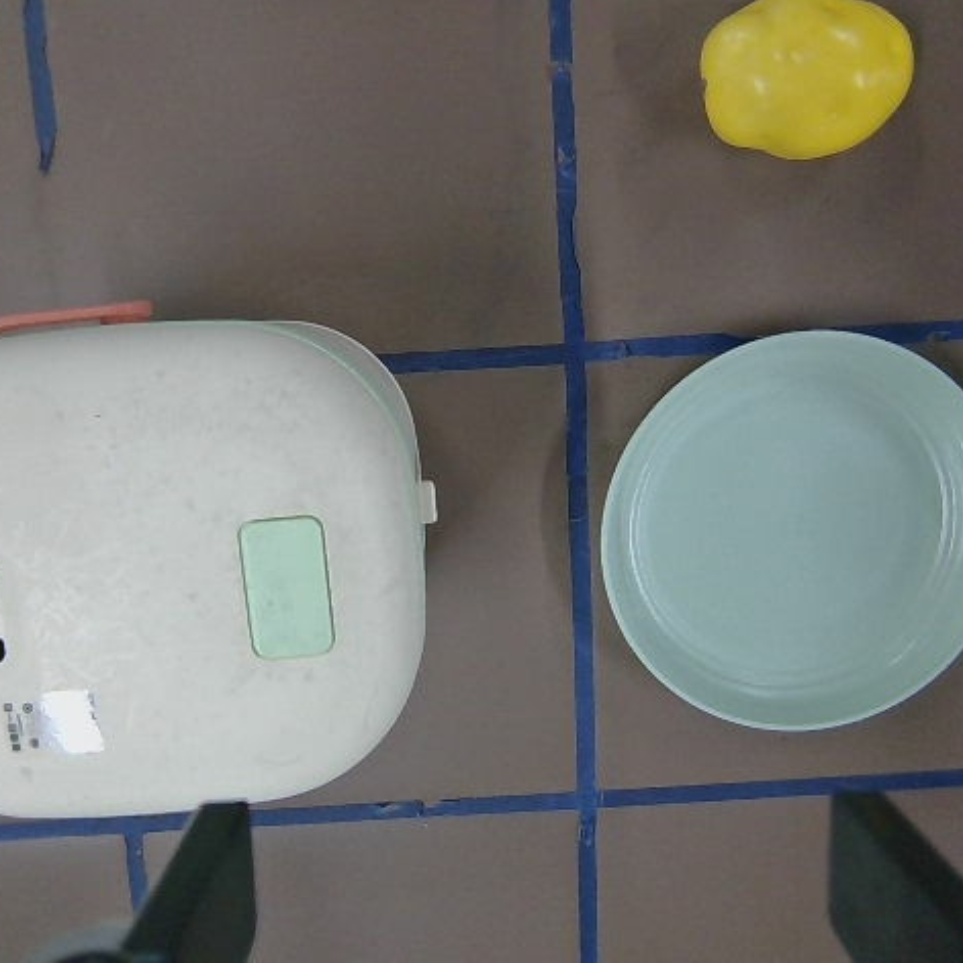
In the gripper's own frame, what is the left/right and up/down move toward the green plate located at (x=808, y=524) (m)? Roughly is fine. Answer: 0.16 metres to the right, then 0.00 metres up
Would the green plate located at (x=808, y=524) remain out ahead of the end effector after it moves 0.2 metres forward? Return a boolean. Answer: true
